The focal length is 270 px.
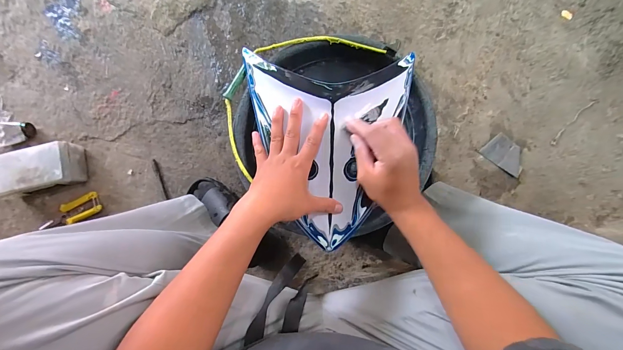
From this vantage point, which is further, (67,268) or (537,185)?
(537,185)

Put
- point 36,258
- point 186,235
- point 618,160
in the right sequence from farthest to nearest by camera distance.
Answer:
point 618,160 > point 186,235 > point 36,258

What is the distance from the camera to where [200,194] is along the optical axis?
26.01 inches

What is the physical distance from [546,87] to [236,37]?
2.624ft

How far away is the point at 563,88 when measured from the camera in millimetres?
681

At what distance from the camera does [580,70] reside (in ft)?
2.207

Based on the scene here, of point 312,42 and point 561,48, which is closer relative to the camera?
point 312,42

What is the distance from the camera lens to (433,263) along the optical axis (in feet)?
1.131

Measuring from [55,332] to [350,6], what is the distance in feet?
2.693

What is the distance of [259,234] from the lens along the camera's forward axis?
333 mm

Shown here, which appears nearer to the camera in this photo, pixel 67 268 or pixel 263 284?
pixel 67 268

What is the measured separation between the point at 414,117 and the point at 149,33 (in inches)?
27.88

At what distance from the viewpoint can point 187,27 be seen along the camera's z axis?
726mm

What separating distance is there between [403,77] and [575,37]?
1.970 feet

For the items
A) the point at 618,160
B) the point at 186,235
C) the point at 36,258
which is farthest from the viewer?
the point at 618,160

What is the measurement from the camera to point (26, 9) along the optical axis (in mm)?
752

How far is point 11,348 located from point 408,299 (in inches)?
17.95

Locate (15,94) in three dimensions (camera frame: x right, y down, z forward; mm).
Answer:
(-795, -218, 737)

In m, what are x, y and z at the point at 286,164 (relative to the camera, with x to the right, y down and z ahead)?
(-0.035, -0.015, 0.385)

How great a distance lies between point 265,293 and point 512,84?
0.760m

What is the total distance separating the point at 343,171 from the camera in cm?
41.4

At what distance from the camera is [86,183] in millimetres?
744

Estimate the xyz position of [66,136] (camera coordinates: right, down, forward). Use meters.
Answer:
(-0.639, -0.102, 0.716)
